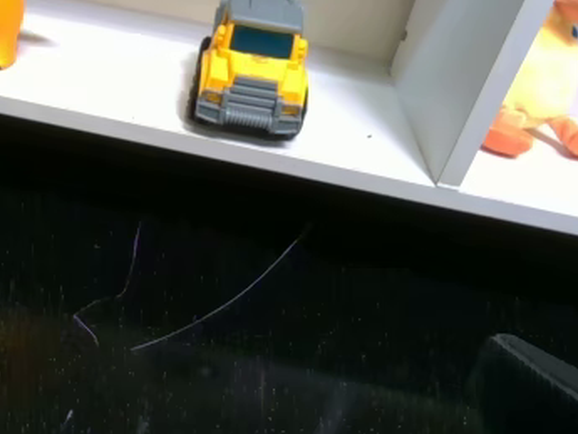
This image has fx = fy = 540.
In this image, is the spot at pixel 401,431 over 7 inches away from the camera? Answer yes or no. Yes
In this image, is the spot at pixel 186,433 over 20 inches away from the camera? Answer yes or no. No
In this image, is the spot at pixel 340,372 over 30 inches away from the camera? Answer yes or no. No
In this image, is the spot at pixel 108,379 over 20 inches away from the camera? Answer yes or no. No
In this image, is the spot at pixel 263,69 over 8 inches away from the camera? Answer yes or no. Yes
